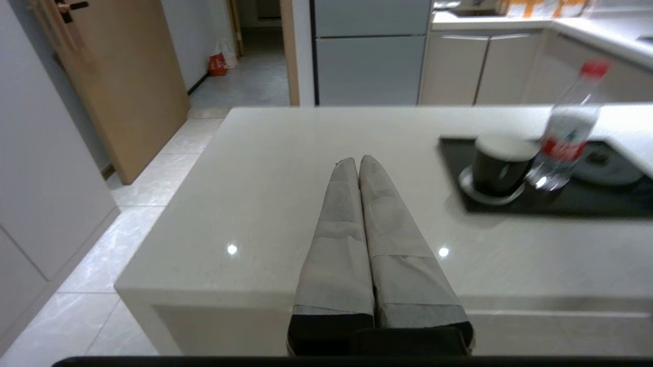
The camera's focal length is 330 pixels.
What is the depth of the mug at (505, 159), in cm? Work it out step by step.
True size ~ 10.2 cm
Edge pixels: (501, 196), (508, 134)
Size in pixels = sqrt((508 - 501)**2 + (196 - 134)**2) = 62 px
Distance = focal length * true size / size in pixels = 330 * 10.2 / 62 = 54.3 cm
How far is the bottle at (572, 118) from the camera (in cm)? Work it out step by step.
True size ~ 21.8 cm
Edge pixels: (540, 189), (599, 61)
Size in pixels = sqrt((599 - 540)**2 + (189 - 61)**2) = 141 px
Distance = focal length * true size / size in pixels = 330 * 21.8 / 141 = 51.0 cm
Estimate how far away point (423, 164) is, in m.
0.665
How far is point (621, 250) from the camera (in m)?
0.474
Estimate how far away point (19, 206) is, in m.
1.155
